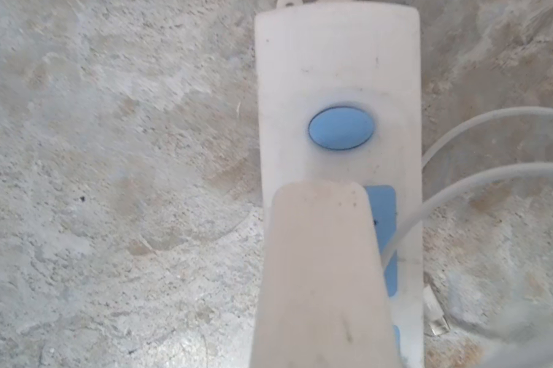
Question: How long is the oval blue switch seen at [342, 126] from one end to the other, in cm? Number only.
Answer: 2.0

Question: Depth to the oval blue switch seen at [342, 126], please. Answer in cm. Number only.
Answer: 12.5

